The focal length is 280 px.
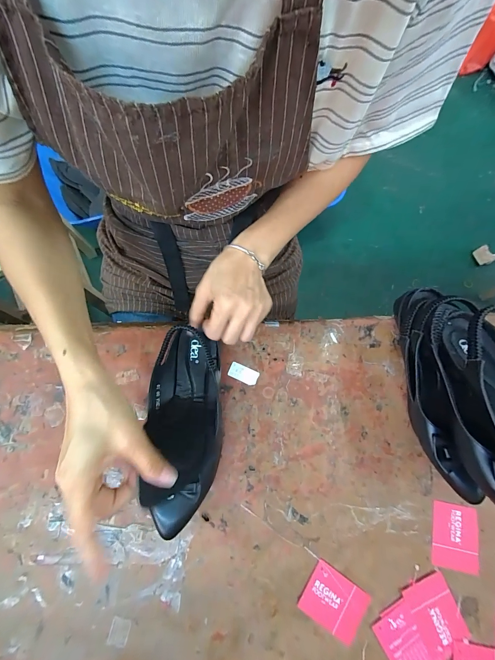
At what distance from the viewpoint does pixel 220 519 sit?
348 millimetres

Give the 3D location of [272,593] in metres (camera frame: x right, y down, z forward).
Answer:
(0.028, 0.308, 0.337)

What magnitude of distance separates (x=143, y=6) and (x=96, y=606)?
53.6 centimetres

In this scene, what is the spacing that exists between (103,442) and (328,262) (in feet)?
3.761

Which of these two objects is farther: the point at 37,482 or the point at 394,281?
the point at 394,281

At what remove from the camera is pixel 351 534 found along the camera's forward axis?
0.359 m

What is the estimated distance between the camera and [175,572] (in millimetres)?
334

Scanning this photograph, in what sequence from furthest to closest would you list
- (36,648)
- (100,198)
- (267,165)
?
1. (100,198)
2. (36,648)
3. (267,165)

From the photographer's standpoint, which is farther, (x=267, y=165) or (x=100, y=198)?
(x=100, y=198)

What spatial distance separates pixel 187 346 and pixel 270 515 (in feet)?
0.773

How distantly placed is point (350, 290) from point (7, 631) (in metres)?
1.237

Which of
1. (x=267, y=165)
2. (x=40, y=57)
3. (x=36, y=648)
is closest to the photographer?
(x=40, y=57)

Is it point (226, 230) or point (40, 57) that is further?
point (226, 230)

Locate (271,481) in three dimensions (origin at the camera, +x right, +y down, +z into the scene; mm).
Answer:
(29, 192, 364)

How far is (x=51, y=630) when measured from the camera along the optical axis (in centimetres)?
31.2

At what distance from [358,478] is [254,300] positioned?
10.52 inches

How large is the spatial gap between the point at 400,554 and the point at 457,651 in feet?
0.344

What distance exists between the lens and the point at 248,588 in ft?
1.104

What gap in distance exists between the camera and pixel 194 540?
0.342 metres

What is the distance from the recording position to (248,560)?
13.48 inches

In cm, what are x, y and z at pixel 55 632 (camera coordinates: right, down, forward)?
(-21.6, 33.8, 31.3)

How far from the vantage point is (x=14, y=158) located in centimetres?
23.5

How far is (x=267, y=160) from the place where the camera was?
26.0 cm
